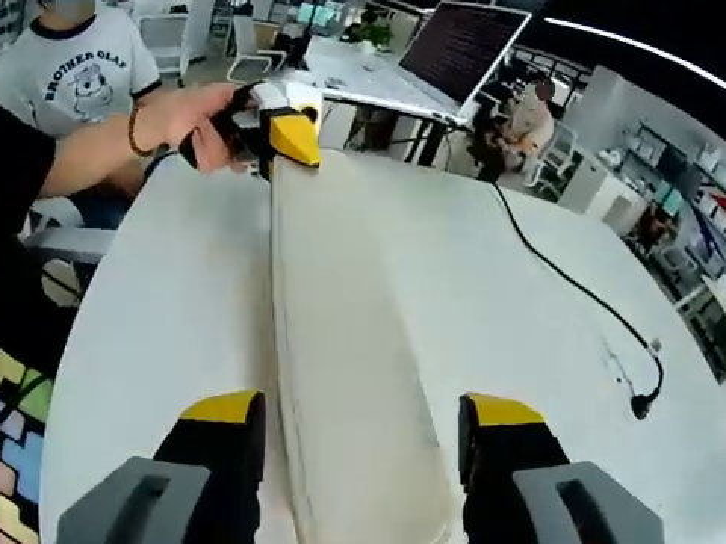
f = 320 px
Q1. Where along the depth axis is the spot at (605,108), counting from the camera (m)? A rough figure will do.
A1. 3.19 metres.

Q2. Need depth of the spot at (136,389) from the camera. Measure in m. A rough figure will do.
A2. The depth is 0.17 metres.

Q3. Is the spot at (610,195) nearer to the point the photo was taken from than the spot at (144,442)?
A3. no

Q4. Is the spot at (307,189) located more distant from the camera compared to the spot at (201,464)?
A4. yes

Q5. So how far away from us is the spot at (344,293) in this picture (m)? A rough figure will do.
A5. It's about 0.13 metres away.

